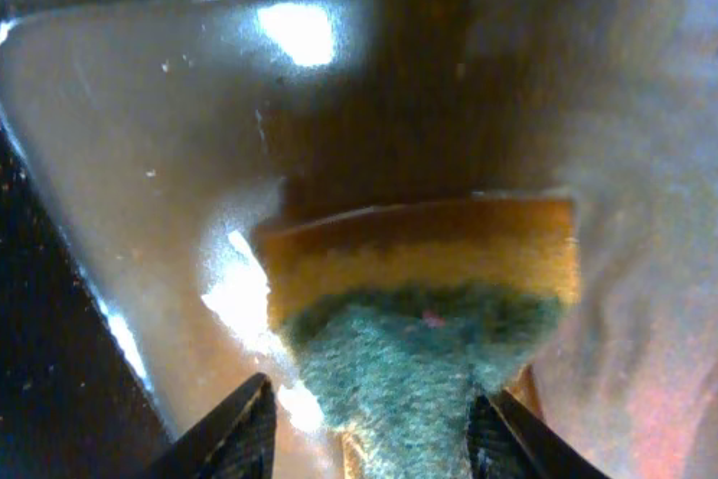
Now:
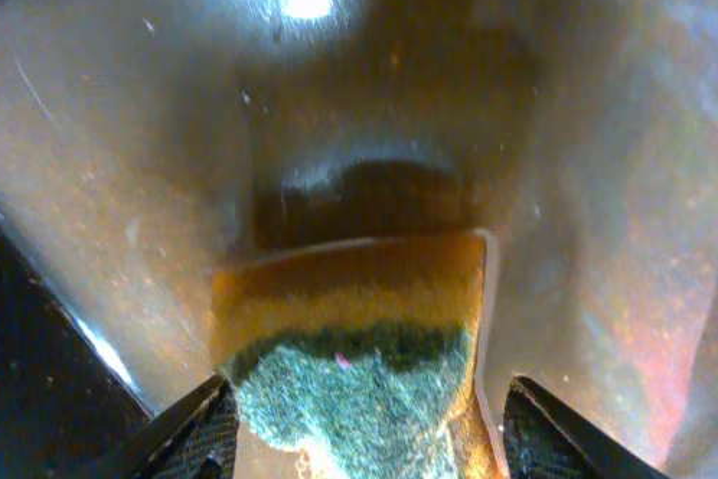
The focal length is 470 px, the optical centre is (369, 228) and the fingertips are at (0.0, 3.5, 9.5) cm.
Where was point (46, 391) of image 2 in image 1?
[79, 396]
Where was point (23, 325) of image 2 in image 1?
[62, 325]
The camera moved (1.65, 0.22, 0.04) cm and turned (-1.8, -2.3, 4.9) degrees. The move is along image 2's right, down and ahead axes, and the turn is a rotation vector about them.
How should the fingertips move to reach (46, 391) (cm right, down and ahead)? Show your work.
Match in image 1: (79, 396)
Lens distortion: small
With the camera's turn undone = (79, 396) rotated by (1.8, 2.3, -4.9) degrees = (122, 398)
Parallax in x = 122 - 46 = 76 px
Pixels from centre = 122 - 369 = -247 px
Depth = (focal length * move right - pixels from centre * move ahead) / parallax = (470 * 1.65 - (-247) * 0.04) / 76 = (775.5 - (-9.88)) / 76 = 785.38 / 76 = 10.3 cm
Right of the camera = (x - centre x) * depth / focal length = (46 - 369) * 10.3 / 470 = -7.1 cm
Down from the camera = (y - centre y) * depth / focal length = (391 - 228) * 10.3 / 470 = 3.6 cm
From the fingertips = (right, down, depth) - fingertips = (-7.1, 3.6, 10.3) - (0.0, 3.5, 9.5) = (-7.1, 0.1, 0.8) cm
Between the fingers? no
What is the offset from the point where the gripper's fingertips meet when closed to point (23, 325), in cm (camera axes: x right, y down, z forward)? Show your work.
Match in image 1: (62, 325)
Lens distortion: small
With the camera's turn undone = (62, 325) rotated by (1.8, 2.3, -4.9) degrees = (99, 332)
Parallax in x = 99 - 23 = 76 px
Pixels from centre = 99 - 369 = -270 px
Depth = (focal length * move right - pixels from centre * move ahead) / parallax = (470 * 1.65 - (-270) * 0.04) / 76 = (775.5 - (-10.8)) / 76 = 786.3 / 76 = 10.3 cm
Right of the camera ~ -7.7 cm
Down from the camera ~ 2.2 cm
From the fingertips = (right, down, depth) - fingertips = (-7.7, 2.2, 10.3) - (0.0, 3.5, 9.5) = (-7.7, -1.3, 0.8) cm
Between the fingers? no
